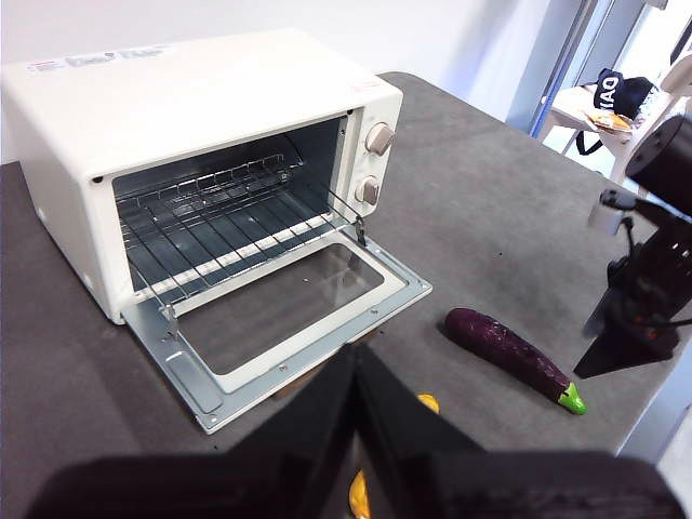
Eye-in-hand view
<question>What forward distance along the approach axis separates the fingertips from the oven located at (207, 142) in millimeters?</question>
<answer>The oven is 331 millimeters ahead.</answer>
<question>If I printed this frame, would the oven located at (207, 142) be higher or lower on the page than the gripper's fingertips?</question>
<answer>In the frame, the oven located at (207, 142) appears higher than the gripper's fingertips.</answer>
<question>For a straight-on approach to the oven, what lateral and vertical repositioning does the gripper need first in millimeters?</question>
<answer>Go 129 millimeters left and 17 millimeters up.</answer>
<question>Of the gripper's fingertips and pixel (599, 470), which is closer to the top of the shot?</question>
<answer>The gripper's fingertips are closer to the top edge than pixel (599, 470).</answer>
